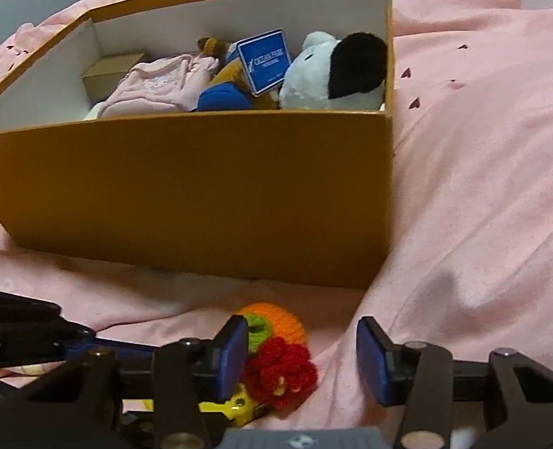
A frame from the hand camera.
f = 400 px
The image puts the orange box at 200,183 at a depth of 184 millimetres.
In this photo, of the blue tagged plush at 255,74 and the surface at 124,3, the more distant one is the surface at 124,3.
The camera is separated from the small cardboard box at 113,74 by 344 millimetres.
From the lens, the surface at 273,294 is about 233 millimetres away.
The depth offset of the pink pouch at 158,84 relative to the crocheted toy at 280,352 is 143 millimetres.
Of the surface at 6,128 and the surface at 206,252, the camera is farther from the surface at 6,128.
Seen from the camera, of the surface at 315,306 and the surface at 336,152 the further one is the surface at 315,306.
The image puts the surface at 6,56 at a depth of 519 millimetres.
